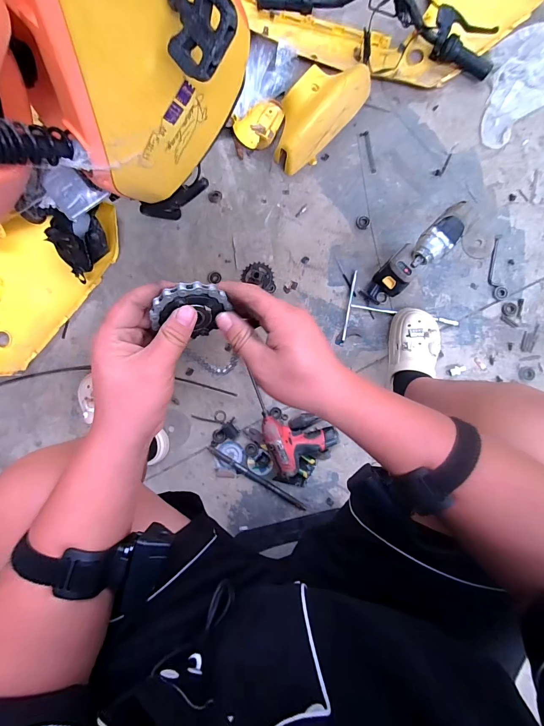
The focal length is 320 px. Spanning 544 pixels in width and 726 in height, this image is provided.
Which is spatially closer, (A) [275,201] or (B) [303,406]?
(B) [303,406]

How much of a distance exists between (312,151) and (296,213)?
15.9cm

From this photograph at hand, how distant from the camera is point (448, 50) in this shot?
2.836ft

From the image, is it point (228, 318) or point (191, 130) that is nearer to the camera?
point (228, 318)

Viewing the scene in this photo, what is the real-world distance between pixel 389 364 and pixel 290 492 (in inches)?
16.82

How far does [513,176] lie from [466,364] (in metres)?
0.531

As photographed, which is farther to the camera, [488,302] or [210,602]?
[488,302]

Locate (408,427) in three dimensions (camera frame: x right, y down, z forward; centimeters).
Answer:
(10.6, 5.0, 25.4)

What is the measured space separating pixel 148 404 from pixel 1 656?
0.208 meters

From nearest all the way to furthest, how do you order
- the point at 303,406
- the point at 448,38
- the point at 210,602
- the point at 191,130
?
the point at 303,406 < the point at 210,602 < the point at 191,130 < the point at 448,38

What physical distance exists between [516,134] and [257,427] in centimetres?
106.7

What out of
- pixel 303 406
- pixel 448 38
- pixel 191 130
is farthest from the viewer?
pixel 448 38

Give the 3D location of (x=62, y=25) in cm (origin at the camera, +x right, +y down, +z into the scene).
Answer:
(-22.0, -35.5, 34.2)

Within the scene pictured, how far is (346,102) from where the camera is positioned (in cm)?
80.5

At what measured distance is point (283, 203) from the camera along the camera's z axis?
0.891 metres

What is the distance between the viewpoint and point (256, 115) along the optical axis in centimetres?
90.2

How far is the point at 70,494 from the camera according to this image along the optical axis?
0.857 ft

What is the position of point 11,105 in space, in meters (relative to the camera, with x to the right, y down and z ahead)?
(-0.340, -0.335, 0.424)

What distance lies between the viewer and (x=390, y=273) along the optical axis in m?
0.799

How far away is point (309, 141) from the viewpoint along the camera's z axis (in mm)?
825

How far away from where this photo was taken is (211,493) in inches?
33.65

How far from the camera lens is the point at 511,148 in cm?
89.1

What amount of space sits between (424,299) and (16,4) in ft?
2.923
